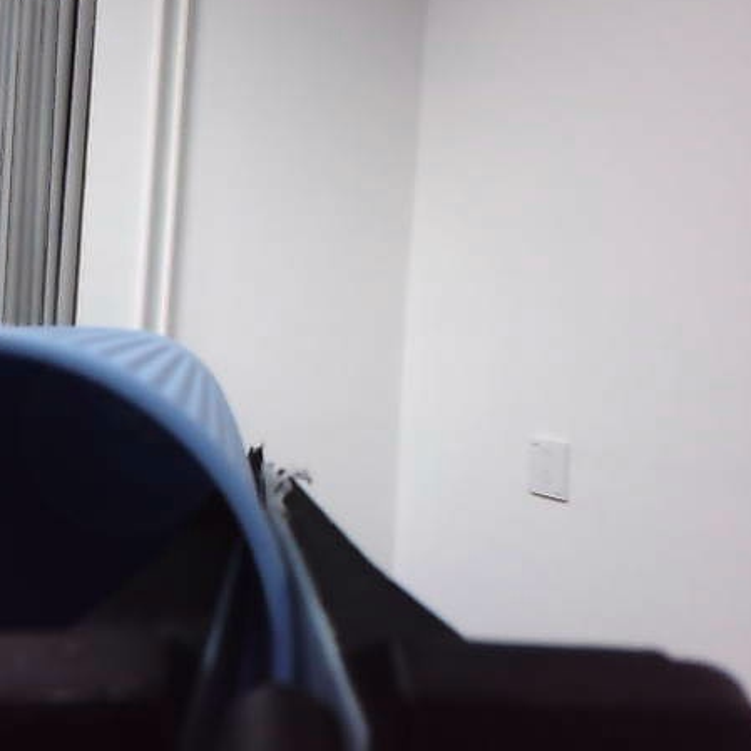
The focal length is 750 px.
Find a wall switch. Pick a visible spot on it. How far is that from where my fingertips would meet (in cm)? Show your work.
Where the fingertips would meet: at (273, 528), depth ≈ 12.3 cm
Wall switch: at (551, 465), depth ≈ 127.5 cm
Forward = object depth - fingertip depth = 127.5 - 12.3 = 115.2 cm
Right of the fingertips ≈ 47.6 cm
Down from the fingertips ≈ 17.1 cm
Total distance = sqrt(forward^2 + right^2 + down^2) = sqrt(115.2^2 + 47.6^2 + 17.1^2) = 125.8 cm
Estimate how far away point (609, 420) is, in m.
1.151
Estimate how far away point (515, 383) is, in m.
1.324
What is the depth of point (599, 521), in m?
1.191
